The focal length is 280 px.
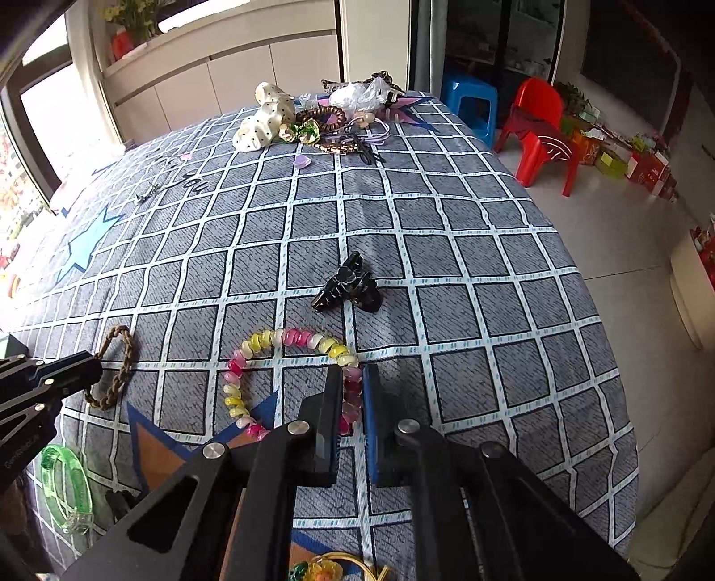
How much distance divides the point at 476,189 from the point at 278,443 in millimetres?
248

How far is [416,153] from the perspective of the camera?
0.250 meters

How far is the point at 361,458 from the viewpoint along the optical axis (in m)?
0.115

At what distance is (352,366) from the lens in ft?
0.433

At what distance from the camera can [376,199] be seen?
20.5 cm

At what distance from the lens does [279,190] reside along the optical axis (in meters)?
0.217

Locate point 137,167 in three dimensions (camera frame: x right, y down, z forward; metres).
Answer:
(-0.339, -0.220, 0.298)

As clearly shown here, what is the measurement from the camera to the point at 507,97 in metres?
0.967

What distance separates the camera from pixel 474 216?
0.197 m

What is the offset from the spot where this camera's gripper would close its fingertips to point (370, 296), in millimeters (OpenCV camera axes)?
(10, -41, 20)

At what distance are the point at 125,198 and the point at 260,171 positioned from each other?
20.9 cm

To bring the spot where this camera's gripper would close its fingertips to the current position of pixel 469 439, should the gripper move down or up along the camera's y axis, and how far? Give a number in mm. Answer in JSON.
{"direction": "down", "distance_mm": 30}

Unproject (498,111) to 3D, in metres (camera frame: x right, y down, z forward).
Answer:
(0.813, -1.064, 1.066)

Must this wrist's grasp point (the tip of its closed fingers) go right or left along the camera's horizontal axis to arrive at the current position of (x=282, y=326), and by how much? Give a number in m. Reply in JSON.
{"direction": "left", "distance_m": 0.039}

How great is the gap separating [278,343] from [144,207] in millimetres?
250

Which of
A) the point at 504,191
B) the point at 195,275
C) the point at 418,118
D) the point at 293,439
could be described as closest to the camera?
the point at 293,439

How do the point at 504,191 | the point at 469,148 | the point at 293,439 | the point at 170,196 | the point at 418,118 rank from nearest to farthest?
1. the point at 293,439
2. the point at 504,191
3. the point at 170,196
4. the point at 469,148
5. the point at 418,118

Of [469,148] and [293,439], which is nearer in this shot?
[293,439]

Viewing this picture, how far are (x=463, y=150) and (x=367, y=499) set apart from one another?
0.326 metres

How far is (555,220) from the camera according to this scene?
0.981 m

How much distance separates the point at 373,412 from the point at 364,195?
6.80 inches

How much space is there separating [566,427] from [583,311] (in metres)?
0.088

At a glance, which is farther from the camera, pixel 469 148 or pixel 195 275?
pixel 469 148

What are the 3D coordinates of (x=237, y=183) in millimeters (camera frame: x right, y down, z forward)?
(-108, -116, 229)

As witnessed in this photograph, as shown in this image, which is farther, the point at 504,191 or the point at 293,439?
the point at 504,191

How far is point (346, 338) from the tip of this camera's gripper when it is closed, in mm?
26

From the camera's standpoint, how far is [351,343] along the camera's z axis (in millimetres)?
146
